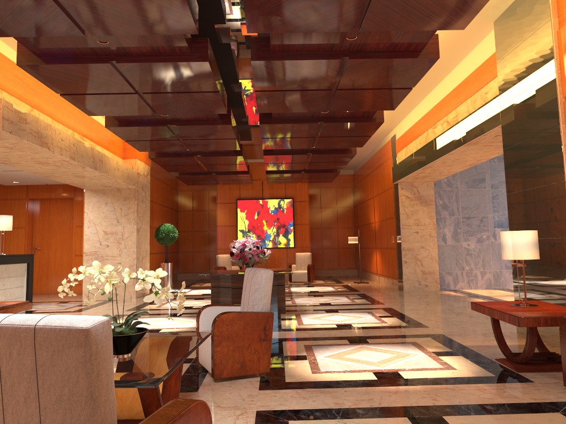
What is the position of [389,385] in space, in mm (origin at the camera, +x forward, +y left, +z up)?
(4070, -889, -1607)

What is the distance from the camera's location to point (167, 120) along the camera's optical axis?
27.5ft

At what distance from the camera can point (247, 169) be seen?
14.2m

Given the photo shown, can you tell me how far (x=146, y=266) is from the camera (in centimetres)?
1317

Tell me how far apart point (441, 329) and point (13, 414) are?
6.08 m

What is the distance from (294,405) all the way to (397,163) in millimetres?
9620

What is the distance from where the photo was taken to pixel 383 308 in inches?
353

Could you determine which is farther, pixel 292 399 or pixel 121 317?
pixel 121 317

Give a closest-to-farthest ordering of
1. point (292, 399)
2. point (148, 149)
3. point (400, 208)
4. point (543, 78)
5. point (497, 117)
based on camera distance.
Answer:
point (292, 399) < point (543, 78) < point (497, 117) < point (148, 149) < point (400, 208)

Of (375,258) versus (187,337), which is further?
(375,258)

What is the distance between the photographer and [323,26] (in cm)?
475

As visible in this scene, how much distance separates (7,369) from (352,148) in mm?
10256

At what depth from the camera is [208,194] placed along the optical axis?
1933 centimetres

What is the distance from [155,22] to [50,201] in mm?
11008

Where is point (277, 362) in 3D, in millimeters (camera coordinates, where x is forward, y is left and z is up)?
(4961, 59, -1730)

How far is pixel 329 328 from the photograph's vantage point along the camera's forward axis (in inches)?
274

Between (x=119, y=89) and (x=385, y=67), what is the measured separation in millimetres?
3429

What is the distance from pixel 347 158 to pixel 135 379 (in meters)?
9.77

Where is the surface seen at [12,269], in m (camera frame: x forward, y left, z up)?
(10.07, 5.57, -1.58)

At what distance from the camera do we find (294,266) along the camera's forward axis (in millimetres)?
16215

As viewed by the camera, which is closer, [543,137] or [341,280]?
[543,137]

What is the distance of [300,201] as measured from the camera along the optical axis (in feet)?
56.2

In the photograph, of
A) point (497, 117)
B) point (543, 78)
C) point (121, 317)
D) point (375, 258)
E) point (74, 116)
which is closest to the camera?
point (543, 78)
